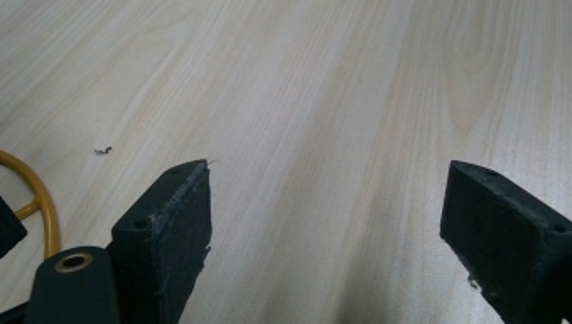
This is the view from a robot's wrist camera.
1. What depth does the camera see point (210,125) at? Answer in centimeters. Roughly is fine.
18 cm
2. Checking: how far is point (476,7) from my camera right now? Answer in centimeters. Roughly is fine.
21 cm
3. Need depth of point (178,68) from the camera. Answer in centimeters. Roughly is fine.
20 cm
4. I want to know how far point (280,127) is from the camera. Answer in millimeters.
173 mm
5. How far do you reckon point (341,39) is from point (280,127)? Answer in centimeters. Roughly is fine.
7 cm
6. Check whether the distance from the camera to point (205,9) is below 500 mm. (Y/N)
Y
